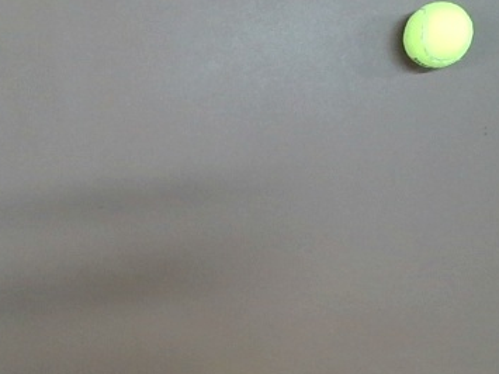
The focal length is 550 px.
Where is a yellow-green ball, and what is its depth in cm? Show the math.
Pixel: (439, 28)
Endpoints: (404, 35), (471, 35)
Size in pixels = 471 - 404 = 67 px
Actual size ≈ 6.4 cm
Depth = focal length * actual size / size in pixels = 550 * 6.4 / 67 = 52.5 cm
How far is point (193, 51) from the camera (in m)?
0.598
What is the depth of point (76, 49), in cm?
60.0
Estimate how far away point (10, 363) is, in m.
0.678
